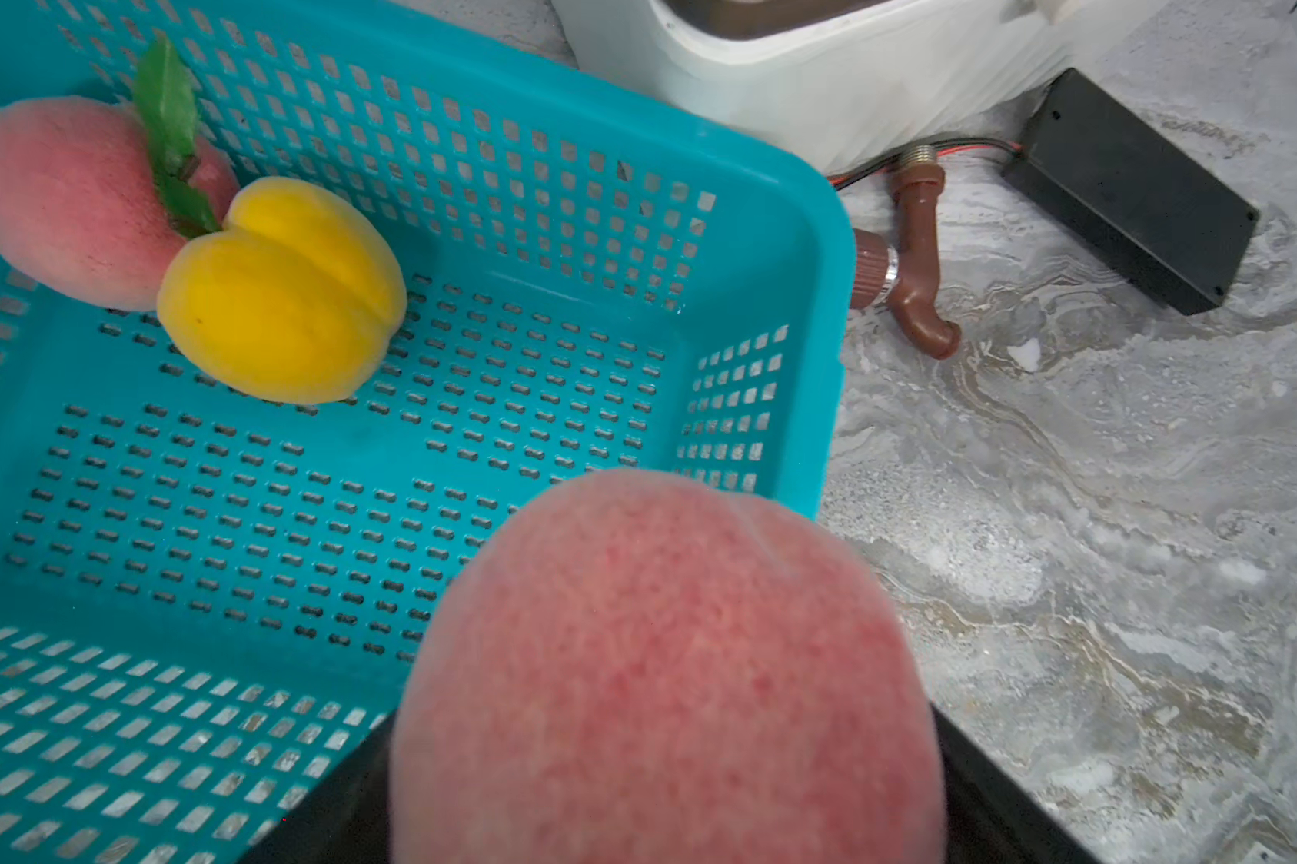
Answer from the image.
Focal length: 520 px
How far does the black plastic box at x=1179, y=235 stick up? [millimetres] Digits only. 27
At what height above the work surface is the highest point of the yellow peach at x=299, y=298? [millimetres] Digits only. 76
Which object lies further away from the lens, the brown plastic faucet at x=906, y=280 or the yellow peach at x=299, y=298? brown plastic faucet
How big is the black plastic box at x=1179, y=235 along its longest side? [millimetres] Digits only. 145
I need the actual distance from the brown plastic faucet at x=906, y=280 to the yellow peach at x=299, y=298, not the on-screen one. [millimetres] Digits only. 271
